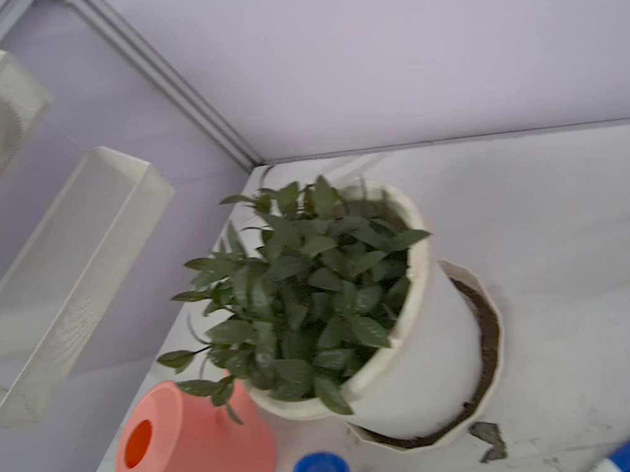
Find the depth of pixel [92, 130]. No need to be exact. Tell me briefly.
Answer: I'd estimate 64 centimeters.
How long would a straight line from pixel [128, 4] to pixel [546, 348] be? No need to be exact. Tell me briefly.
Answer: I'd say 65 centimeters.
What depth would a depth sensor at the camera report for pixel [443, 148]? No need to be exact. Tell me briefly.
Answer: It's 49 centimeters away.
